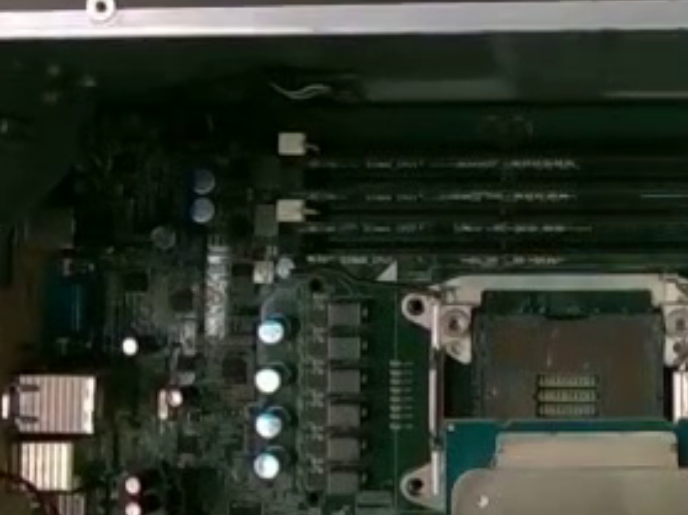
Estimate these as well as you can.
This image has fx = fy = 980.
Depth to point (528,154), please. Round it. 12 inches
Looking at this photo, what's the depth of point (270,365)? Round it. 12 inches
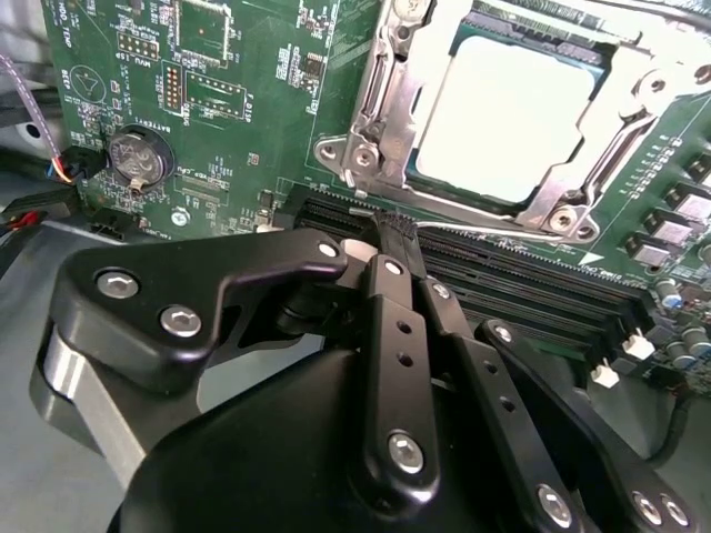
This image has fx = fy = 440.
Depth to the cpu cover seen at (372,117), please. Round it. 5 inches
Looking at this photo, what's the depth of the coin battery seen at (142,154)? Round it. 6 inches
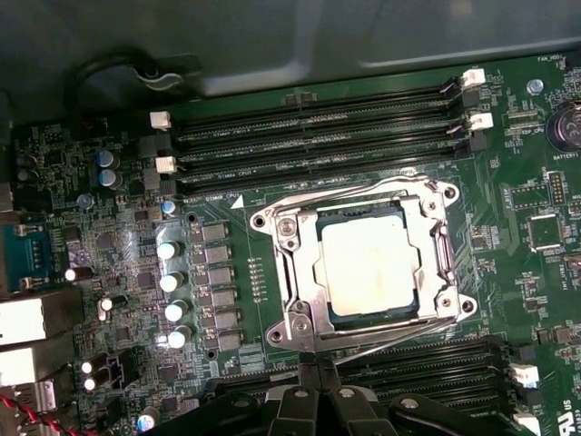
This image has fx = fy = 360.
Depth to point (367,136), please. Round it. 7 inches
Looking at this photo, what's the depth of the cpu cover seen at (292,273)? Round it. 7 inches
